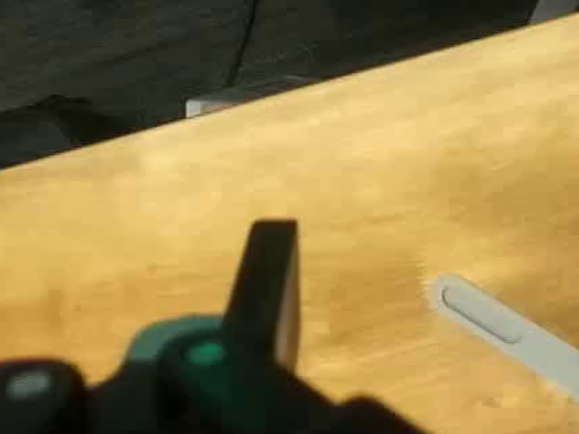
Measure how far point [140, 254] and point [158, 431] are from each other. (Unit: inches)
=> About 17.6in, straight-line.
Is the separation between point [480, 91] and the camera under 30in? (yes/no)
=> Yes.
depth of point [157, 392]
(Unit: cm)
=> It's about 11.6cm away.
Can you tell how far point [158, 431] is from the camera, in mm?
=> 116mm from the camera.
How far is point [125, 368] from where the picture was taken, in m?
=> About 0.126m.
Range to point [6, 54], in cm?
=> Around 145.1cm.
